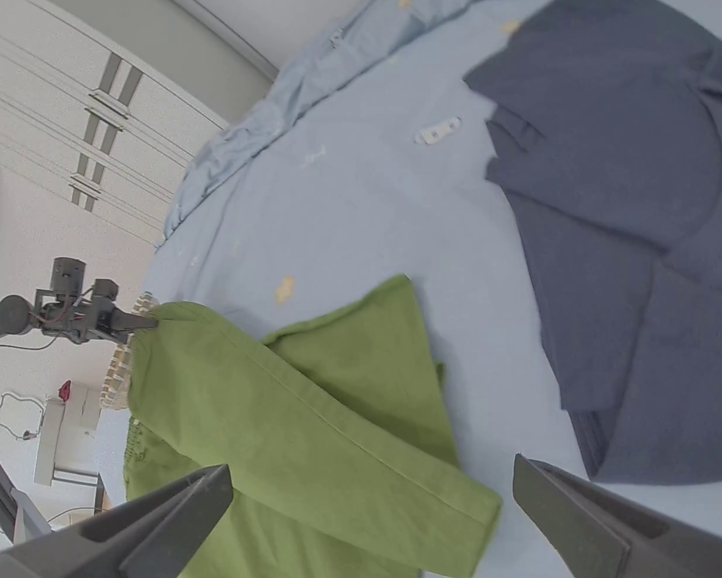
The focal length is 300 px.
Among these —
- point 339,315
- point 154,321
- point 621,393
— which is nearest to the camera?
point 621,393

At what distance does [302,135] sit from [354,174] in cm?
27.6

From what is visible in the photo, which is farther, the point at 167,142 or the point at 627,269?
the point at 167,142

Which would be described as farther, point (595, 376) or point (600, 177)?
point (600, 177)

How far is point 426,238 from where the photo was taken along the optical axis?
236mm

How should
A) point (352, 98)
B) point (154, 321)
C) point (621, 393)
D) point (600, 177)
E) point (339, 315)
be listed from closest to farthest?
point (621, 393) → point (600, 177) → point (339, 315) → point (154, 321) → point (352, 98)

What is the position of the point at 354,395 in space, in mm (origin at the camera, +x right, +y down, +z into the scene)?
(-4, 70, 193)

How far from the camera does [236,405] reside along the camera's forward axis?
0.743 ft

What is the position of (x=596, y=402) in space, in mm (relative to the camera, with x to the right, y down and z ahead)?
(108, 50, 111)

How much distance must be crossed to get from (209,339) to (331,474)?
0.211 metres

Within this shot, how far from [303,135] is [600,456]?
0.619m

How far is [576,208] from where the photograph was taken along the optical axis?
6.30 inches

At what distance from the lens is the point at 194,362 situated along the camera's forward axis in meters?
0.295

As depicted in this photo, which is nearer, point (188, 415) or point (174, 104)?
point (188, 415)

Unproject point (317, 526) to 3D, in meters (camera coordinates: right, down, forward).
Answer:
(-0.026, 0.137, 0.145)

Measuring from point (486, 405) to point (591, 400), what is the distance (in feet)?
0.181

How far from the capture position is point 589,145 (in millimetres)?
167

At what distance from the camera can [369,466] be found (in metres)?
0.148

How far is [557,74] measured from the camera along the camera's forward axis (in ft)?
0.687

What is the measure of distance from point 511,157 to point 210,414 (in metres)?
0.330

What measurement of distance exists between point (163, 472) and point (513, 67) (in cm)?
63.1

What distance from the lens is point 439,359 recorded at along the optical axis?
18.3cm

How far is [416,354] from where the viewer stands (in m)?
0.179
